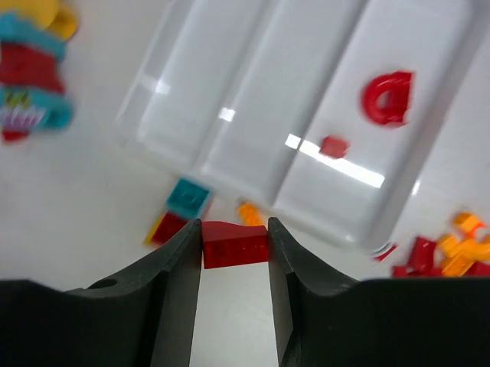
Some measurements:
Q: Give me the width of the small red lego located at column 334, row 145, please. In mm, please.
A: 25 mm
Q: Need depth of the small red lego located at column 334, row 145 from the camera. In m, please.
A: 0.29 m
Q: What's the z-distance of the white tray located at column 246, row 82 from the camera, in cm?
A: 30 cm
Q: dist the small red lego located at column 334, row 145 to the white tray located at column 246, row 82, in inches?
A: 4 in
